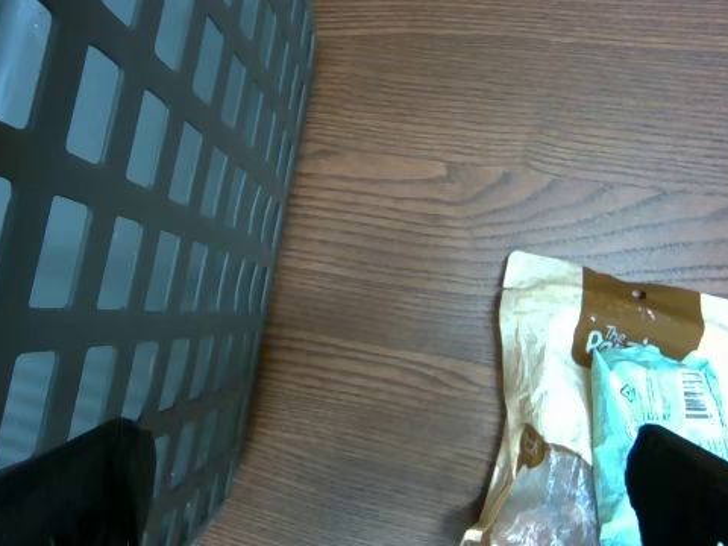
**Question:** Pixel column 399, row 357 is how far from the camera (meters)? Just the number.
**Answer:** 0.309

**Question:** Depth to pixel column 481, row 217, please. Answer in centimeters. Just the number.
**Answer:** 30.8

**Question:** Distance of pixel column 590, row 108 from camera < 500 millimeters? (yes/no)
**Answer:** yes

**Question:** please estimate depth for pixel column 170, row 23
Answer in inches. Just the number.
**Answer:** 5.5

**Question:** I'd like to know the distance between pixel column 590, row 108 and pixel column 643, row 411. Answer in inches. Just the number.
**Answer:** 7.2

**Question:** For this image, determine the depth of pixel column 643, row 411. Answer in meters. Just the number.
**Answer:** 0.234

